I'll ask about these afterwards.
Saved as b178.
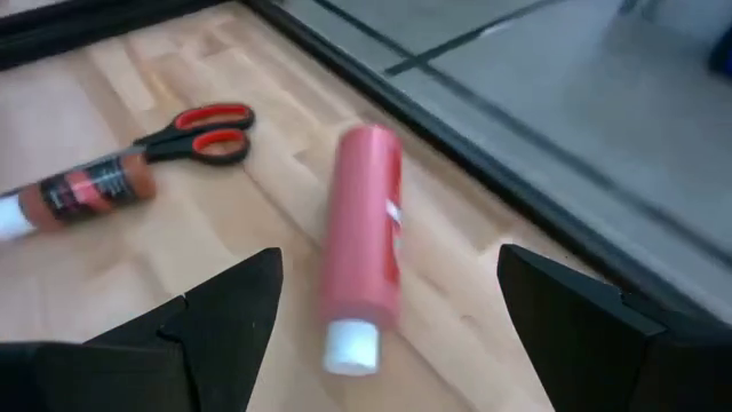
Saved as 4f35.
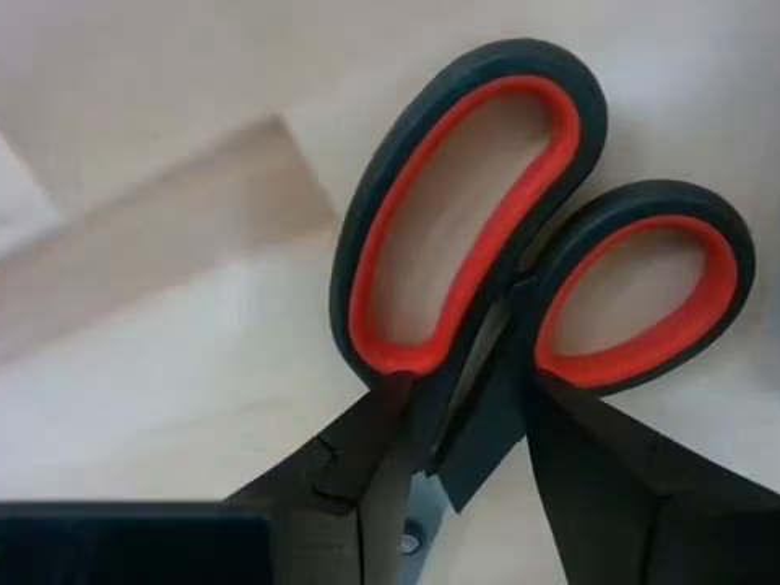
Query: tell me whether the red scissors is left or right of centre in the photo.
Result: right
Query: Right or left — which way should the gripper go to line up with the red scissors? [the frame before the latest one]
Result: left
